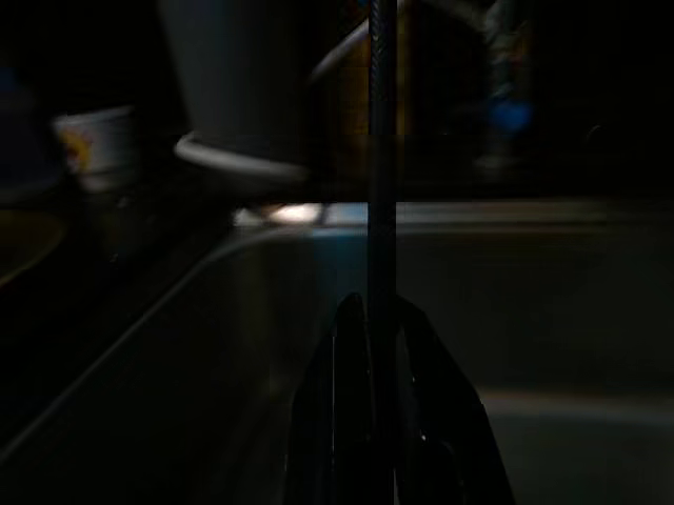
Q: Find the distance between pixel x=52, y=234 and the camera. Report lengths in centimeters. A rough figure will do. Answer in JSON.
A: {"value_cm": 29}
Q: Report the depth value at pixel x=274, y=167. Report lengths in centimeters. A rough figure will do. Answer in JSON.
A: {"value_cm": 36}
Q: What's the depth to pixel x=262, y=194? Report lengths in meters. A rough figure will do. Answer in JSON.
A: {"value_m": 0.41}
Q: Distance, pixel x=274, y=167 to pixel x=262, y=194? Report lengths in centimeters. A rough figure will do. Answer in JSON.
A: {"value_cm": 5}
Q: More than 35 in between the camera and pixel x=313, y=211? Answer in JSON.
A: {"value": false}
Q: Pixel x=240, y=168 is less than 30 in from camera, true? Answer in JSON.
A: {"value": true}
